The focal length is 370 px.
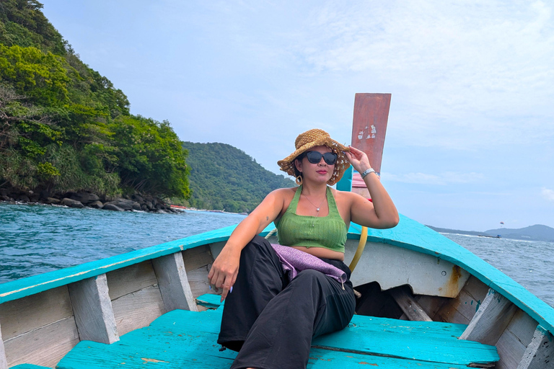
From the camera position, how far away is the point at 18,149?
22453 millimetres

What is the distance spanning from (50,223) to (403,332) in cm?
1223

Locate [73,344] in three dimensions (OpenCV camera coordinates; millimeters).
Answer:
(-866, 682, 1573)

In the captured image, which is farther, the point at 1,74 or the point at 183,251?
the point at 1,74

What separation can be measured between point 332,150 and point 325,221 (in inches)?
15.9

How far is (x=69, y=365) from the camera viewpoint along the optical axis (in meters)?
1.34

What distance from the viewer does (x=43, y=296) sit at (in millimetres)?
1481

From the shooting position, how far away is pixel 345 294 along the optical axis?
1.71 meters

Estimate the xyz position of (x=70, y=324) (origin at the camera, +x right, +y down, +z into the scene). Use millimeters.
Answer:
(-893, 606, 1594)

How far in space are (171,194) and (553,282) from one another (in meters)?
32.6

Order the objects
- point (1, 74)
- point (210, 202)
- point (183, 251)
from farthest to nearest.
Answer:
point (210, 202) > point (1, 74) > point (183, 251)

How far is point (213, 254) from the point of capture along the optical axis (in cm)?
268

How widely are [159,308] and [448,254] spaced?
6.00 feet

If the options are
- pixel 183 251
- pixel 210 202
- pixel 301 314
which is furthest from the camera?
pixel 210 202

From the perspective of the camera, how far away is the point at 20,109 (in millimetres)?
21906

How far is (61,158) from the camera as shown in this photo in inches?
969

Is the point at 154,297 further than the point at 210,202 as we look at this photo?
No

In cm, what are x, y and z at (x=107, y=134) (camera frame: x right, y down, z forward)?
(-1393, -413, 3038)

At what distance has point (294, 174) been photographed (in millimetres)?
2143

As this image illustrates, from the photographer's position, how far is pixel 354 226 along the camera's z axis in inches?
116

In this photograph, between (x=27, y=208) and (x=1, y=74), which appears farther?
(x=1, y=74)

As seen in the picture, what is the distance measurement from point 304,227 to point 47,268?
15.3 feet

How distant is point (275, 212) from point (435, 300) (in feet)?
4.99
